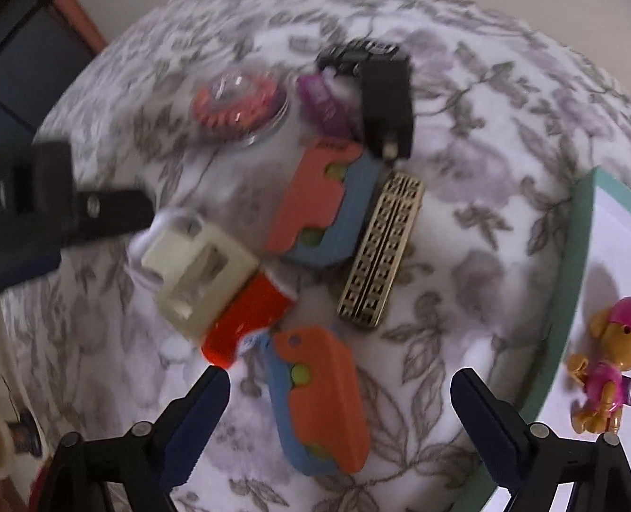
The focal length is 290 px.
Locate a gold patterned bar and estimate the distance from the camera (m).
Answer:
(380,251), 0.133 m

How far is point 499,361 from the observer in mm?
118

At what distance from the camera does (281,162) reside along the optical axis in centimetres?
17.7

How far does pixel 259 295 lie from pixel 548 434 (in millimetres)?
123

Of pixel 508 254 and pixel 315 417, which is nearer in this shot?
pixel 315 417

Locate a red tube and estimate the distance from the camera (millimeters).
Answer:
(248, 326), 127 millimeters

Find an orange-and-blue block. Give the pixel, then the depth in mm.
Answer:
(323, 397), 112 mm

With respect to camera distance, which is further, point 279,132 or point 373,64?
point 279,132

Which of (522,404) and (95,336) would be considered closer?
(522,404)

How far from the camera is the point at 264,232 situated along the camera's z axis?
164mm

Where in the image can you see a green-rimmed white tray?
(583,260)

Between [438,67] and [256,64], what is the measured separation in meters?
0.156

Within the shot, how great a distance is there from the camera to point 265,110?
169 millimetres

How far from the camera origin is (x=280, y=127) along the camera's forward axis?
0.612 feet

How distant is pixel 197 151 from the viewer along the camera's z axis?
19.8cm

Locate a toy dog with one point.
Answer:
[616, 359]

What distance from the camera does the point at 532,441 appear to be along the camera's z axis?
5.1 centimetres

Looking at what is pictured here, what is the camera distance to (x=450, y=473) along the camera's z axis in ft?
0.346

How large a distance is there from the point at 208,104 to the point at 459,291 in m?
0.195

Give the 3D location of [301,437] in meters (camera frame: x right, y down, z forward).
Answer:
(-0.007, 0.078, 0.109)

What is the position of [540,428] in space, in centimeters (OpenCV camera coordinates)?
(6.5, 4.9, 5.4)

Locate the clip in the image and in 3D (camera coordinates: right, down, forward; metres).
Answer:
[200, 275], at (-0.057, 0.009, 0.136)

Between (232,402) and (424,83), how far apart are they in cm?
24.5
